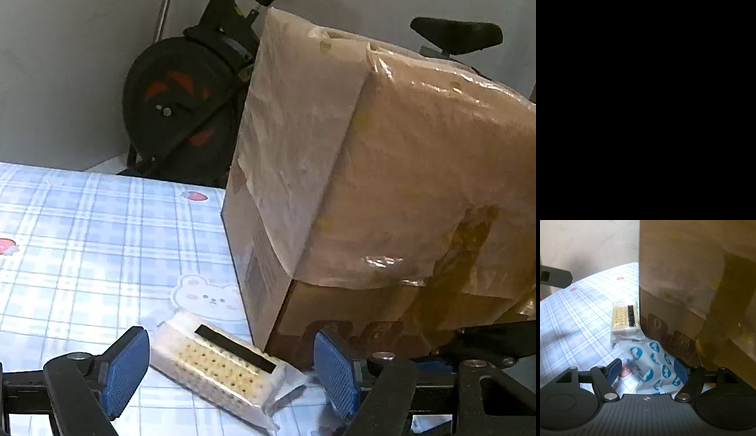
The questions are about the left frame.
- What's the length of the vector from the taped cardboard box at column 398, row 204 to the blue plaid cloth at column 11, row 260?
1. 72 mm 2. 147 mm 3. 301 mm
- 3. 301 mm
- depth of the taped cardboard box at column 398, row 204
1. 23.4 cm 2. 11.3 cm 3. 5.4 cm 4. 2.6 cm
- 1. 23.4 cm
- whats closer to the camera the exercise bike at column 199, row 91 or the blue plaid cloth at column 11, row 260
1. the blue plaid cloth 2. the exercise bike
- 1. the blue plaid cloth
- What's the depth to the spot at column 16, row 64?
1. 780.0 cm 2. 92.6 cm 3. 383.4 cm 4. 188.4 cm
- 2. 92.6 cm
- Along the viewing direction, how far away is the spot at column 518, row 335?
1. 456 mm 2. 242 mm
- 2. 242 mm
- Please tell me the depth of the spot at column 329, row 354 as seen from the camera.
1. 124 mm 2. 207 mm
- 1. 124 mm
